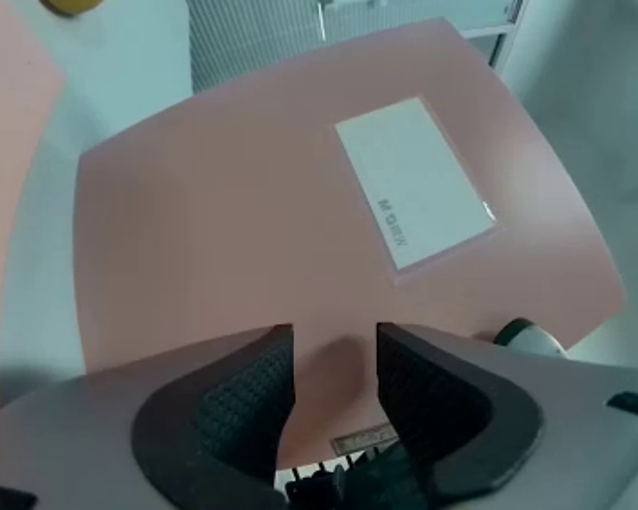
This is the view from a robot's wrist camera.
Behind point [426, 6], at a greater camera distance, sits point [525, 83], by 25 in.
Point [521, 332] has a depth from the camera of 4 in.
The distance from the camera to point [557, 33] comes out to 42 in.
Point [532, 76] sits 57 in from the camera.
Measured point to point, point [532, 76] and point [521, 332] are 97 in apart.
Relative to the camera, point [166, 18] sits at a depth of 15 in.
From where the picture was taken, point [240, 54] is about 37 in away.
